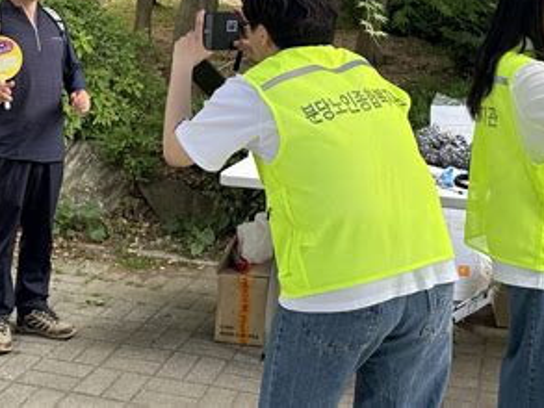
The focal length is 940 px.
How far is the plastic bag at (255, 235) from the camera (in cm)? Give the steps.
Edge pixels: (258, 212), (258, 264)
True span ≈ 23.6 cm
Apparent span = 264 - 212 = 52 px
Distance = focal length × true span / apparent span = 940 × 23.6 / 52 = 426.6 cm
